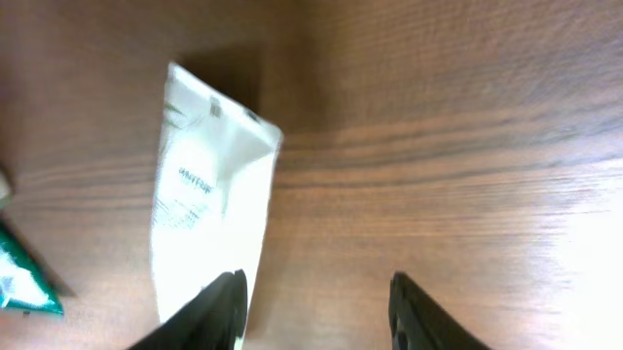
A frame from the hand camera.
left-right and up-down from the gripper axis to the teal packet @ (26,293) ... left: 11.6 in; down: 7.0 in
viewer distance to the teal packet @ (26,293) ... 12.8 in
